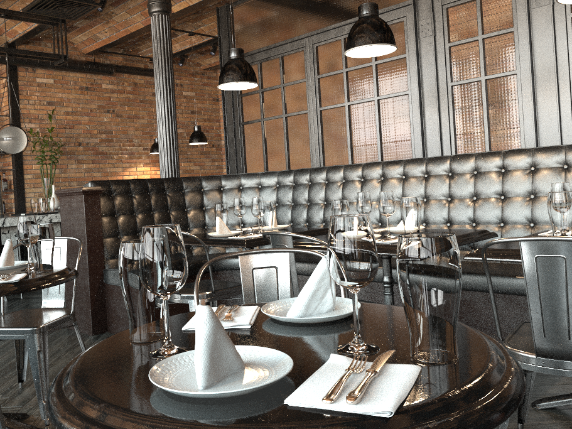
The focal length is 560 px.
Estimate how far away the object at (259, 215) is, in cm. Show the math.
Opposite edges: (259, 196), (259, 232)
Real span ≈ 23.7 cm
Span in pixels = 232 − 196 = 36 px
Depth = focal length × real span ÷ span in pixels = 560 × 23.7 ÷ 36 = 368.7 cm
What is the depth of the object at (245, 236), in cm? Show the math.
Opposite edges: (227, 236), (263, 236)
Real span ≈ 22.9 cm
Span in pixels = 263 − 227 = 36 px
Depth = focal length × real span ÷ span in pixels = 560 × 22.9 ÷ 36 = 356.2 cm
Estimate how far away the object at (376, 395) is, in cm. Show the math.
Opposite edges: (284, 403), (421, 368)
Real span ≈ 21.6 cm
Span in pixels = √((421 − 284)² + (403 − 368)²) = 141 px
Depth = focal length × real span ÷ span in pixels = 560 × 21.6 ÷ 141 = 85.8 cm
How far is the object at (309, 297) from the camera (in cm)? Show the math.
Opposite edges: (263, 312), (332, 256)
Real span ≈ 20.9 cm
Span in pixels = √((332 − 263)² + (312 − 256)²) = 89 px
Depth = focal length × real span ÷ span in pixels = 560 × 20.9 ÷ 89 = 131.5 cm
